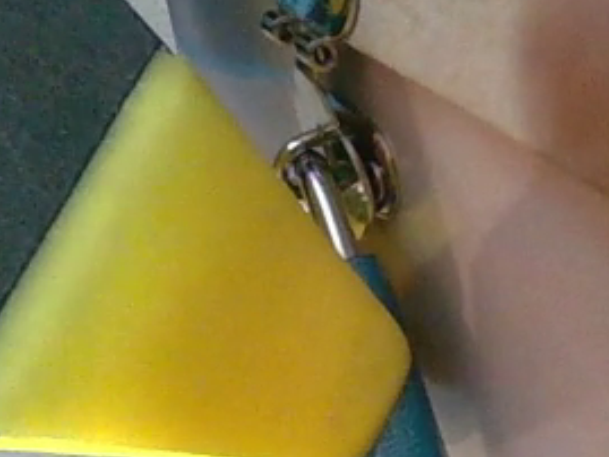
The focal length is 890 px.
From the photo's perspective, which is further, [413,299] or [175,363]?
[413,299]

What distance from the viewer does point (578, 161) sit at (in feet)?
0.20

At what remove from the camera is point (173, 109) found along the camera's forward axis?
76mm

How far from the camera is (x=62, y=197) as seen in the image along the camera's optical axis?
0.244 ft

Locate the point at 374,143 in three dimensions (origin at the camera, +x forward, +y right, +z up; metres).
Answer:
(0.095, 0.008, 0.009)

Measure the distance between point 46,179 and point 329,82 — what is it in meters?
0.04

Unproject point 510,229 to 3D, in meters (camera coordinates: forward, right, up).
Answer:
(0.077, 0.018, 0.000)

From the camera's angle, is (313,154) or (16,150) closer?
(16,150)

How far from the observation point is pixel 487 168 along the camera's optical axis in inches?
3.04

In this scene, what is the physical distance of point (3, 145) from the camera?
75 mm

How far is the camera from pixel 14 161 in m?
0.07

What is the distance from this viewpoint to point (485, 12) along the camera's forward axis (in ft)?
0.22

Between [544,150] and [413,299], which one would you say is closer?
[544,150]

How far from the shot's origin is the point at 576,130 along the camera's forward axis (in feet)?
0.20

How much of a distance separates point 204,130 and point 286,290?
1.6cm

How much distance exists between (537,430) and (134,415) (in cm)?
3.9
